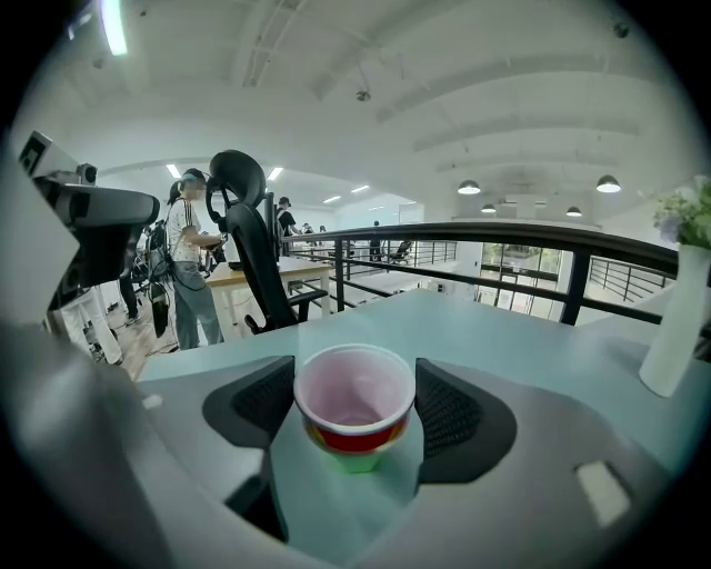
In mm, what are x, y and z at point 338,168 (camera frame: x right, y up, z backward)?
(-332, 2109, -2859)

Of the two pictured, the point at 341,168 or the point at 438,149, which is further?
the point at 438,149

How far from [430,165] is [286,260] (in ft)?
17.08

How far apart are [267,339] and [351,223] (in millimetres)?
5725

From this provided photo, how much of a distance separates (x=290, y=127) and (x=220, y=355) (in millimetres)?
3294

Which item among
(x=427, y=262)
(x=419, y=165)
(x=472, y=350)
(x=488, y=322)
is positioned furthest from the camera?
(x=427, y=262)

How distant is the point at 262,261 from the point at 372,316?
0.28m

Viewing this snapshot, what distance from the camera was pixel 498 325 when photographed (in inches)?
13.13

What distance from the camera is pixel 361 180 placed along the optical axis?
3252 millimetres

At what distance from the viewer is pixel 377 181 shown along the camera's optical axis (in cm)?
350.1

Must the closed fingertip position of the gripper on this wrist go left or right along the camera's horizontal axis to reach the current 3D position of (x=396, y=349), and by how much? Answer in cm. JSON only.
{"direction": "right", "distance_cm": 7.9}

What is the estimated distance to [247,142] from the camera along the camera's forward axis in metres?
1.80

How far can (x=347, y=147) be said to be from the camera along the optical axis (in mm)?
2790

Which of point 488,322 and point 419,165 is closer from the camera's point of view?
point 488,322

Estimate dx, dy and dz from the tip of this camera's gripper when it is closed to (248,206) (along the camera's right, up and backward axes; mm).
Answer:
(-182, 181, -146)

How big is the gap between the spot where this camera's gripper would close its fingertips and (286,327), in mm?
292

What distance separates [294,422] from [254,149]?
308.8 cm

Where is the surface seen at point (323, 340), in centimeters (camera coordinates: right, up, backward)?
(-6.2, -11.9, -31.2)

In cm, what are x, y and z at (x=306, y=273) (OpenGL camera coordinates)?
(-32.8, 3.4, -108.3)

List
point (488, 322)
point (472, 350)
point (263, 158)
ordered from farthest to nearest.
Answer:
1. point (263, 158)
2. point (488, 322)
3. point (472, 350)

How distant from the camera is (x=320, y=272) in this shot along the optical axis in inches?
45.46

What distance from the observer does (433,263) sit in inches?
220.39

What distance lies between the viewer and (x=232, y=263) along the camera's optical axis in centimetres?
101.7

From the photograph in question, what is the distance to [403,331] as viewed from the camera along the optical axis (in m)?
0.34

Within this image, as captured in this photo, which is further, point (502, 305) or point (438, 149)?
point (502, 305)

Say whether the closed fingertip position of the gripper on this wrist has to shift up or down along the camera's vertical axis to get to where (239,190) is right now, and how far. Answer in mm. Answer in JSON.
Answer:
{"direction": "up", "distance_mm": 279}

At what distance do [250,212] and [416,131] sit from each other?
15.229 feet
